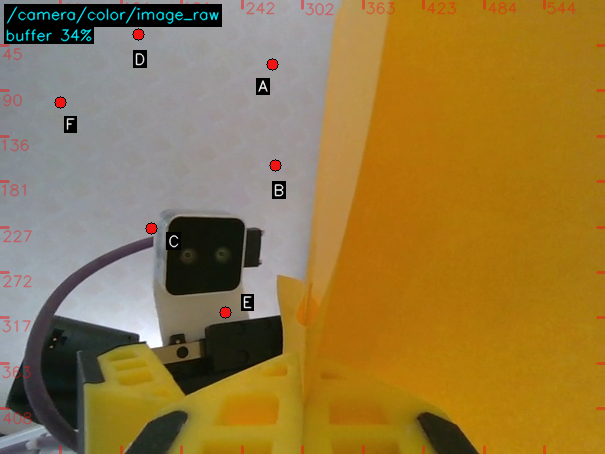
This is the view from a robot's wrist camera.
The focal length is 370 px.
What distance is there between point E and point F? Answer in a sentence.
Between point E and point F, the distance is 55.8 cm.
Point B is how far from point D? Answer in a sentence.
The direct distance between point D and point B works out to 29.9 cm.
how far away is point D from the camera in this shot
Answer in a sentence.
Relative to the camera, point D sits at a depth of 58.3 cm.
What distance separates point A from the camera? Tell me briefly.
The camera is separated from point A by 63.8 cm.
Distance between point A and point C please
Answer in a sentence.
distance from point A to point C is roughly 35.4 cm
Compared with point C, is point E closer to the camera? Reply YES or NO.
YES
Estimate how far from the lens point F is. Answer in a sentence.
As far as I can tell, point F is 57.7 cm from the camera.
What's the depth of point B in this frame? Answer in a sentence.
The camera sees point B at a depth of 67.7 cm.
